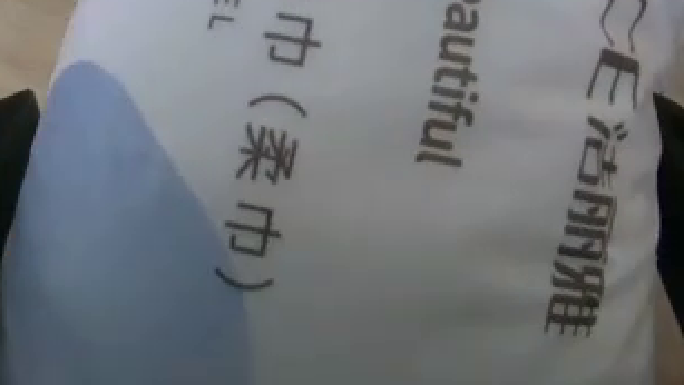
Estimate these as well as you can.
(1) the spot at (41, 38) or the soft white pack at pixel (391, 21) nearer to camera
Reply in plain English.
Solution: Between the spot at (41, 38) and the soft white pack at pixel (391, 21), the one that comes first in depth is the soft white pack at pixel (391, 21).
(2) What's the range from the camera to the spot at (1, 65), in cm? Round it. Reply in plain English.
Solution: Along the camera's viewing axis, the spot at (1, 65) is 18 centimeters out.
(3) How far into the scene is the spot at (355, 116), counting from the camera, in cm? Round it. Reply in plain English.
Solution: The spot at (355, 116) sits 8 centimeters from the camera.
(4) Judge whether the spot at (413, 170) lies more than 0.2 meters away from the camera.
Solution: no
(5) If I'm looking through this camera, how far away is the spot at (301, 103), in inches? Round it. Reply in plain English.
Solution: The estimated depth of the spot at (301, 103) from the camera is 3 inches.
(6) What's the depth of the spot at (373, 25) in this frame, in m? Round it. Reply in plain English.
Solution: The camera is separated from the spot at (373, 25) by 0.08 meters.
